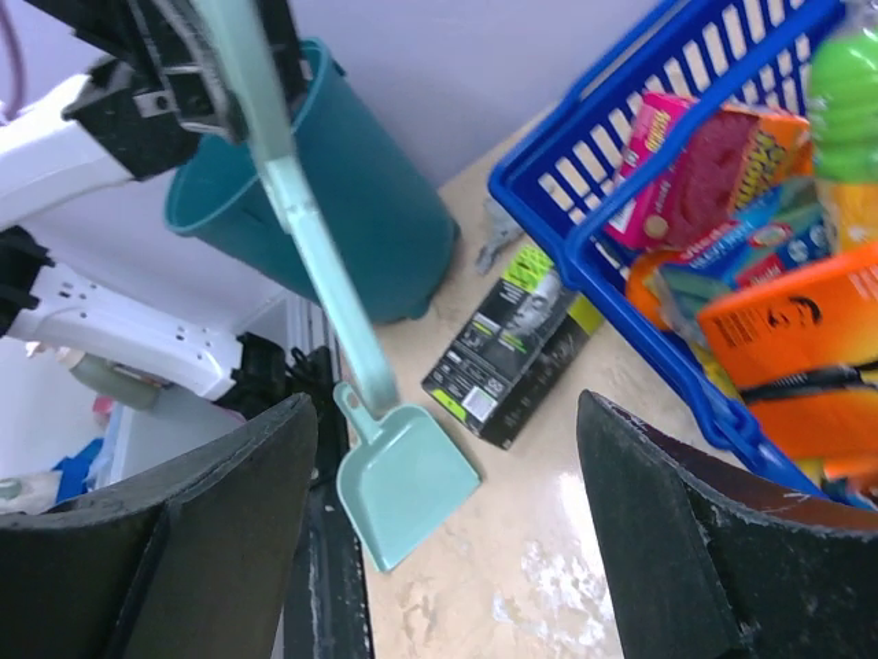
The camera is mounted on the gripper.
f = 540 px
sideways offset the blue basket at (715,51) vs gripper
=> Maybe 196 mm to the right.
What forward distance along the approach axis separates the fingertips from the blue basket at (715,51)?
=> Something like 330 mm.
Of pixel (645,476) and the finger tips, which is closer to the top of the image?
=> The finger tips are closer to the top edge than pixel (645,476).
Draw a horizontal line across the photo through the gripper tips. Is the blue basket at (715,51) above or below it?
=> The blue basket at (715,51) appears above the gripper tips in the photo.
